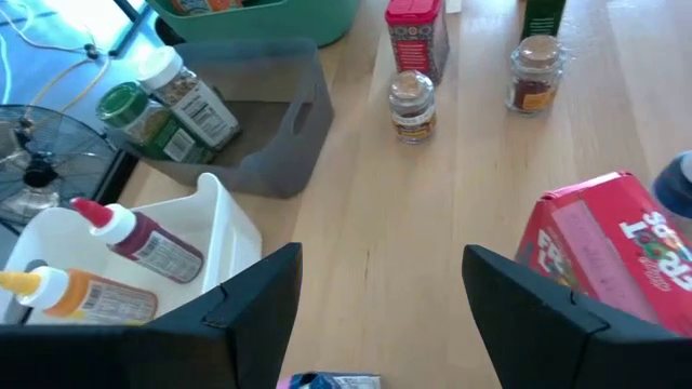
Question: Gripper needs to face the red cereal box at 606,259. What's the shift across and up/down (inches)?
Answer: Go 3.4 in to the right and 0.4 in down.

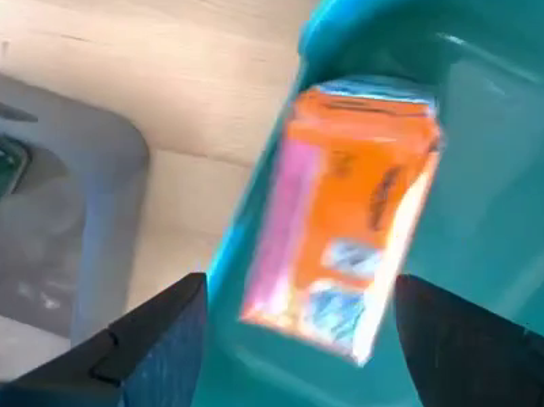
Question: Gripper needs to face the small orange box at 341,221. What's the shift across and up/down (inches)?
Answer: Go 0.4 in to the right and 0.6 in up.

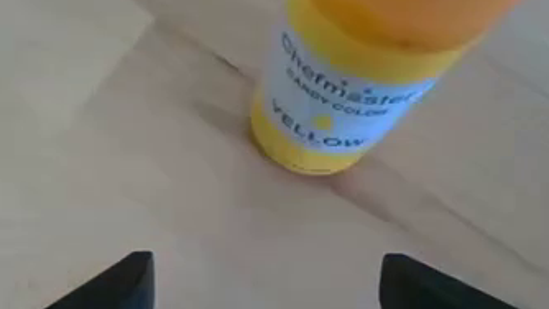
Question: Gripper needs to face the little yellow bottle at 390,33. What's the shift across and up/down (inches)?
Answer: Go 0.5 in to the right and 1.9 in up.

